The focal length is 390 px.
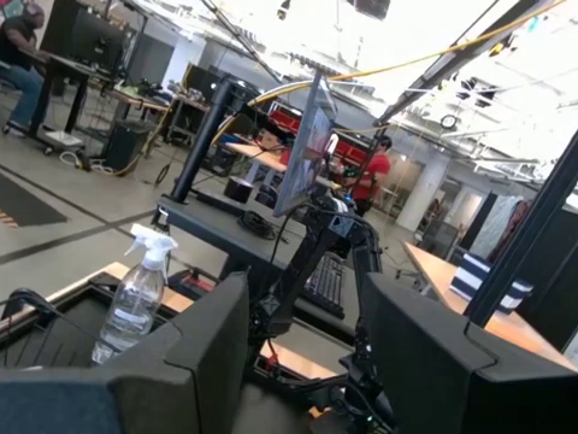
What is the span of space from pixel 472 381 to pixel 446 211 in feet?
19.694

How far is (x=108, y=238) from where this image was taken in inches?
119.19

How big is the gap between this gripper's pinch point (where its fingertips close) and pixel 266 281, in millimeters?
1025

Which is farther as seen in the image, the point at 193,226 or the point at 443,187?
the point at 443,187

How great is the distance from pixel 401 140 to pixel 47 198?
4.544 m

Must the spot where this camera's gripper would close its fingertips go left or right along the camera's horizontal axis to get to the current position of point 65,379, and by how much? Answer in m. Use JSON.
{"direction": "left", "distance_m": 0.026}

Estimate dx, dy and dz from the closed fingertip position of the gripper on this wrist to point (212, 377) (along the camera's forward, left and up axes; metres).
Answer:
(-0.045, 0.018, -0.007)

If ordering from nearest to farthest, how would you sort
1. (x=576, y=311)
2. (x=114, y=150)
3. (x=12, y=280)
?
1. (x=12, y=280)
2. (x=576, y=311)
3. (x=114, y=150)

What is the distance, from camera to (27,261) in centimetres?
228.6

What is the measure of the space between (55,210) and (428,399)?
3512 mm

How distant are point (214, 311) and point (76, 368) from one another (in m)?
0.687

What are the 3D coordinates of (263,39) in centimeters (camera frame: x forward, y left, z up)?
(538.0, 36.2, 245.0)

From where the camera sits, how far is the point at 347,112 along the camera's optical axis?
223.74 inches

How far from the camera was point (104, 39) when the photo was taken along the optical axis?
14.256 ft

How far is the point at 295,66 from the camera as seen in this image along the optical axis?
5.443 meters

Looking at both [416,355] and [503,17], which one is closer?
[416,355]

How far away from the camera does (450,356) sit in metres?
0.064

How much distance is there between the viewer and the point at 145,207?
3.969m

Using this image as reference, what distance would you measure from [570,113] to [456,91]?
1.323 m

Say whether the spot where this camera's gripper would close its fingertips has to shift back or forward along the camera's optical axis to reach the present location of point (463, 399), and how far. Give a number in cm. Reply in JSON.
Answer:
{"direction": "back", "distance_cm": 4.9}

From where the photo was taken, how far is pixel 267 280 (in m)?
1.122

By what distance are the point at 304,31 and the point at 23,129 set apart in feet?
11.826

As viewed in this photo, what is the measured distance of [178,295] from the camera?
3.229ft

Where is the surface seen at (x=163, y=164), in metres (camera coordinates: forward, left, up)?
(5.392, 1.763, 0.733)

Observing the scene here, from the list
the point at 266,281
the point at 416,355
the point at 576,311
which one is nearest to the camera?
the point at 416,355

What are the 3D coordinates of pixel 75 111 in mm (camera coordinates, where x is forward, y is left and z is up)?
(4420, 2488, 1227)
